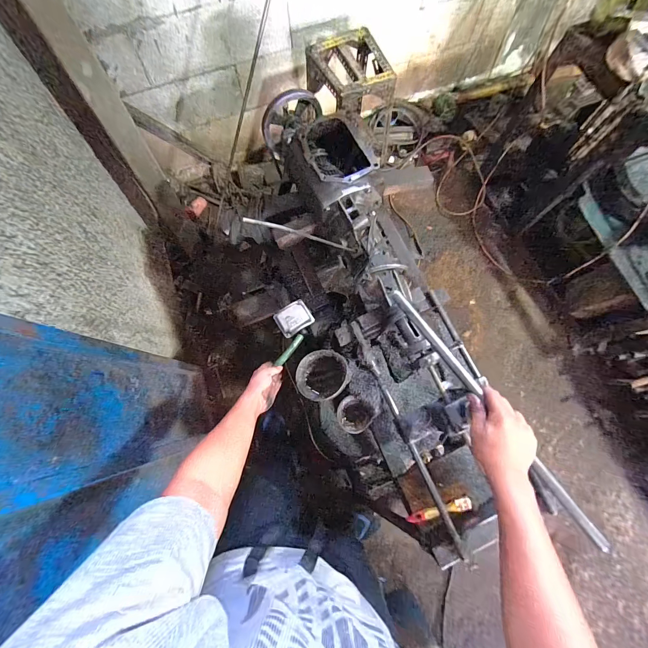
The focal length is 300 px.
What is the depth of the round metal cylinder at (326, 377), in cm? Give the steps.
Opposite edges: (295, 376), (351, 376)
Real size ≈ 13.6 cm
Size in pixels = 351 - 295 = 56 px
Distance from the camera = focal length * real size / size in pixels = 300 * 13.6 / 56 = 72.9 cm
